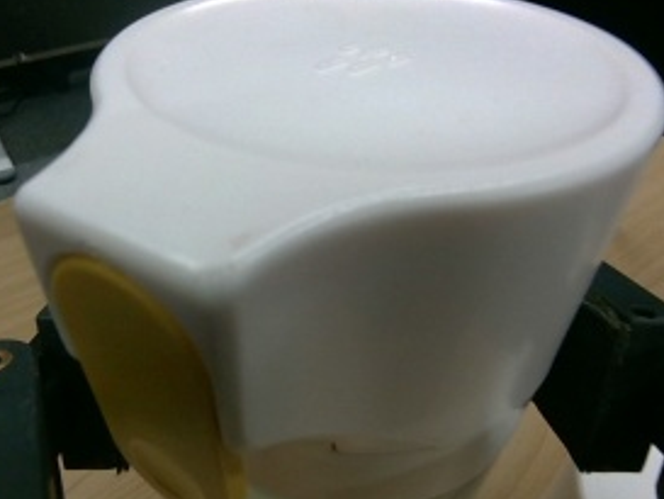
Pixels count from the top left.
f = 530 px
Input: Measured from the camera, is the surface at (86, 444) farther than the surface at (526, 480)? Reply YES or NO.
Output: NO
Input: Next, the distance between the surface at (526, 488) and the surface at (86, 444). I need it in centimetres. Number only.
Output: 18.6
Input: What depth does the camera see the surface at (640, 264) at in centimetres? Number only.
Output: 32.5
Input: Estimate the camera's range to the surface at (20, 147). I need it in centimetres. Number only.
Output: 154.6
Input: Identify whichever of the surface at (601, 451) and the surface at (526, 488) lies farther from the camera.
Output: surface at (526, 488)
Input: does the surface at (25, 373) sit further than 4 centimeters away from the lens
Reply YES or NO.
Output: YES
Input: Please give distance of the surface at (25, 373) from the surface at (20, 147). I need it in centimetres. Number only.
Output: 177.3
